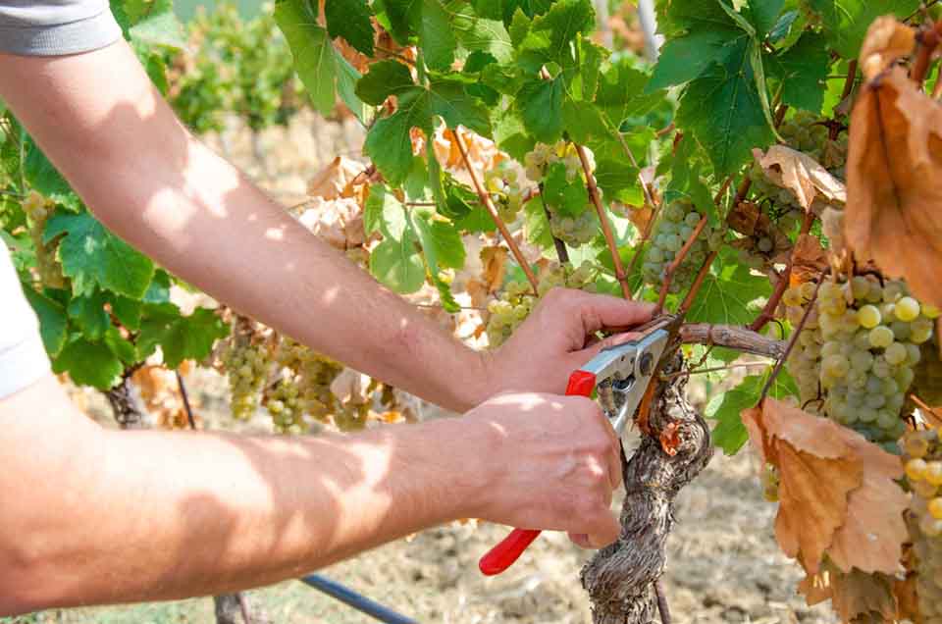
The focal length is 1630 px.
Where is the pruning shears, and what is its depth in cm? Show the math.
Position in the image: (613, 397)
Edge pixels: (488, 574), (664, 315)
Span in the image = sqrt((664 - 488)^2 + (574 - 315)^2) = 313 px
Actual span ≈ 21.0 cm
Depth = focal length * actual span / span in the image = 1630 * 21.0 / 313 = 109.4 cm
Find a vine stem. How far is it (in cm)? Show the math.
Position in the image: (494, 214)
Edge pixels: (452, 133), (537, 294)
Span in the image = sqrt((537 - 452)^2 + (294 - 133)^2) = 182 px
Actual span ≈ 14.6 cm
Depth = focal length * actual span / span in the image = 1630 * 14.6 / 182 = 130.8 cm
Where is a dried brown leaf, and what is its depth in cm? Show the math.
Position in the image: (830, 491)
Edge pixels: (763, 402), (893, 573)
Span in the image = sqrt((893 - 763)^2 + (573 - 402)^2) = 215 px
Actual span ≈ 11.8 cm
Depth = focal length * actual span / span in the image = 1630 * 11.8 / 215 = 89.5 cm
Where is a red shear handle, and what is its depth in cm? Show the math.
Position in the image: (527, 536)
Edge pixels: (492, 575), (588, 373)
Span in the image = sqrt((588 - 492)^2 + (575 - 373)^2) = 224 px
Actual span ≈ 14.6 cm
Depth = focal length * actual span / span in the image = 1630 * 14.6 / 224 = 106.2 cm
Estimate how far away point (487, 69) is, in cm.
121.9
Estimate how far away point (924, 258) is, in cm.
83.2
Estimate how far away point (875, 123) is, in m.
0.808
